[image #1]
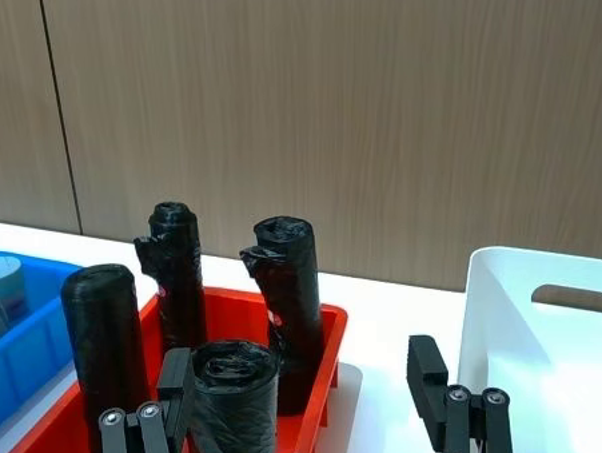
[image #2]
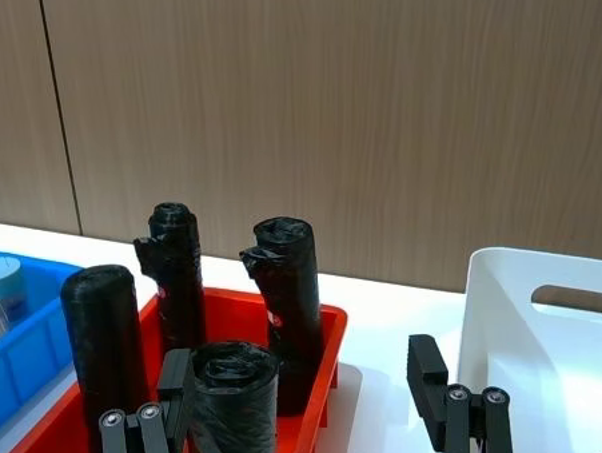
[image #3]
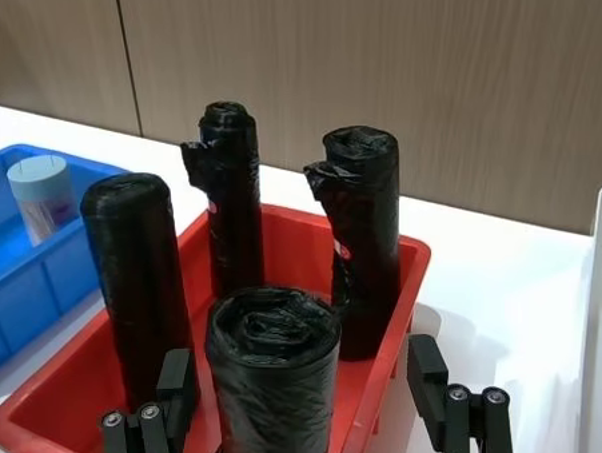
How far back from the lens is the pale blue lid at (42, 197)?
44.3 cm

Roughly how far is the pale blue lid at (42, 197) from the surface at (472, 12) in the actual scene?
40.6 cm

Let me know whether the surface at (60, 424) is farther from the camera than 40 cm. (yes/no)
no

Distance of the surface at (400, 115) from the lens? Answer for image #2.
55.9 cm

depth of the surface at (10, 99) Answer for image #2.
69.3 cm

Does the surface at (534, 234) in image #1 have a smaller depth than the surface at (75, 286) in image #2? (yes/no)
no

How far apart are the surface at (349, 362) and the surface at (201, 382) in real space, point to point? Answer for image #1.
28.7 cm

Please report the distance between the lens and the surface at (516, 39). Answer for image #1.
49.7 cm

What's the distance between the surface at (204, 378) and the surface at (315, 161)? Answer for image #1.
39.1 cm

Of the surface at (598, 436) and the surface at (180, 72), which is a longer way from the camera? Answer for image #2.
the surface at (180, 72)

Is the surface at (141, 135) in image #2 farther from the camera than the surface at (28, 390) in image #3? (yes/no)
yes

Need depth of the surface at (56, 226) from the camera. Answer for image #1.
76.4 cm

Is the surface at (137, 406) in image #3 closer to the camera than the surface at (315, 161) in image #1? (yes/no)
yes

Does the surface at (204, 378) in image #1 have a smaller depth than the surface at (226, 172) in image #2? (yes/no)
yes

